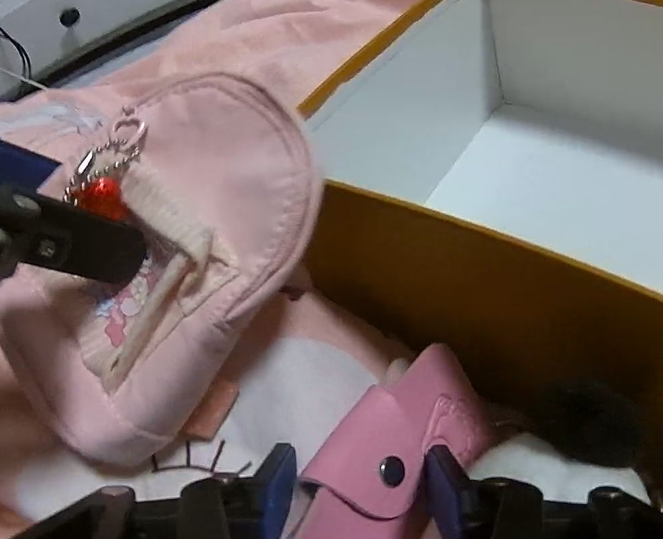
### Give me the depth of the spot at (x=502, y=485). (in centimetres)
9.0 centimetres

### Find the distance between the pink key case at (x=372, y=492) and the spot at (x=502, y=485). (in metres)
0.043 metres

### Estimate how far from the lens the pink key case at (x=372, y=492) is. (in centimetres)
12.3 centimetres

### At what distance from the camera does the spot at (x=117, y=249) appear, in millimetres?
134 millimetres

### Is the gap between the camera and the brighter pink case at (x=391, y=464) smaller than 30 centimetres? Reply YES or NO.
YES

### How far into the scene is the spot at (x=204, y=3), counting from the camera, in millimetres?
666 millimetres

